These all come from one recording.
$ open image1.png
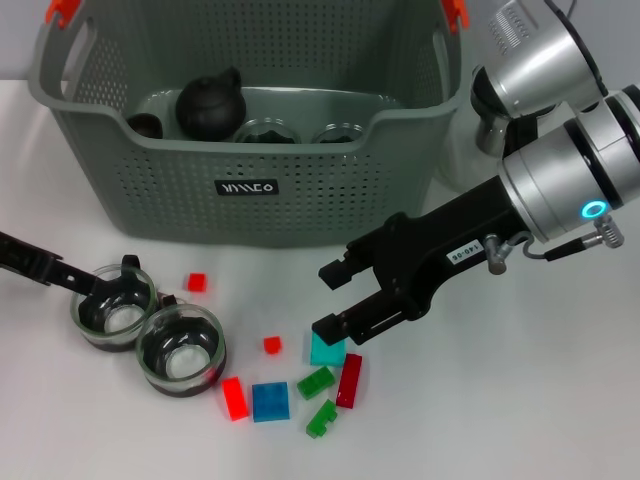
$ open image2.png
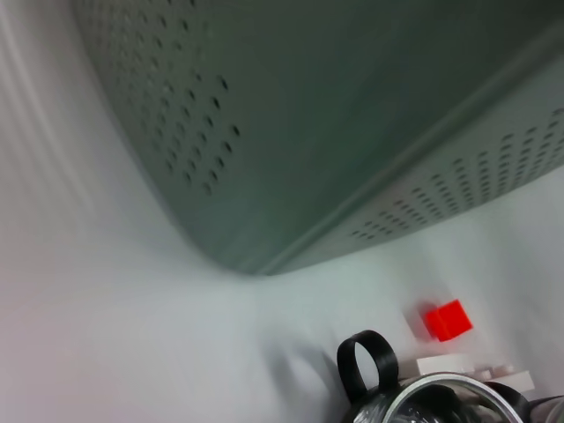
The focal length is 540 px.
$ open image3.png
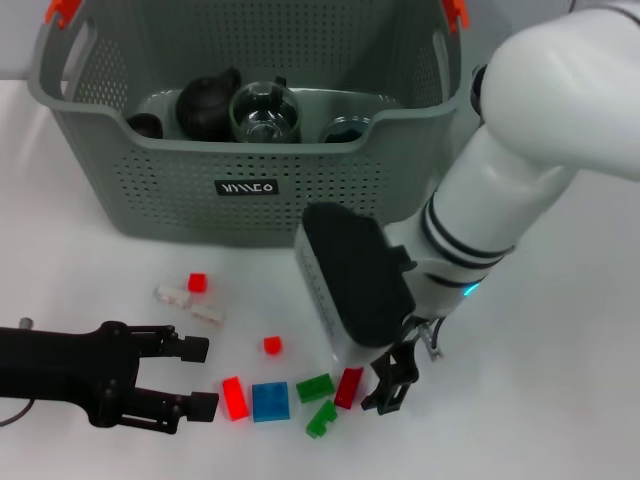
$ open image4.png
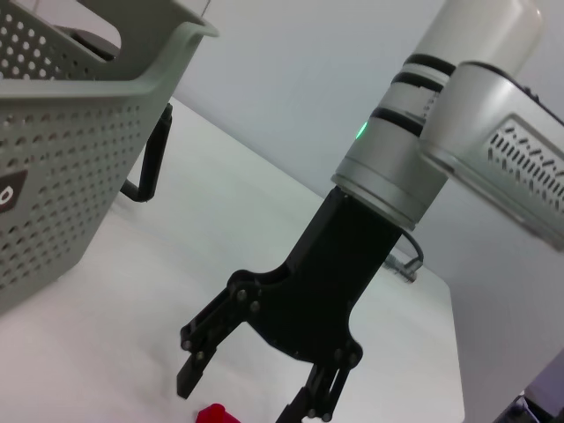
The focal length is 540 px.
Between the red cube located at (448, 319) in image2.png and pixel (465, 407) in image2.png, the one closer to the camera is pixel (465, 407) in image2.png.
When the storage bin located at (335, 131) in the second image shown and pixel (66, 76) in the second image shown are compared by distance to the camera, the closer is the storage bin located at (335, 131) in the second image shown.
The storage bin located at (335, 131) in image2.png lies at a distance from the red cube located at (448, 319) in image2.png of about 16.8 centimeters.
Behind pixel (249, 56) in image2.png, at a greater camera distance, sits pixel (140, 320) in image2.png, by 8.7 centimeters.
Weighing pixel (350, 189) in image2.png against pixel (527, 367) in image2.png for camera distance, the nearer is pixel (350, 189) in image2.png.
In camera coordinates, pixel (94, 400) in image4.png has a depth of 29.5 centimeters.
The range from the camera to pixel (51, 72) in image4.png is 39.4 centimeters.
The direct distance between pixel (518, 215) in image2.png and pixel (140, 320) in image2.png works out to 22.9 centimeters.
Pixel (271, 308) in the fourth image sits 29.0 centimeters from the camera.
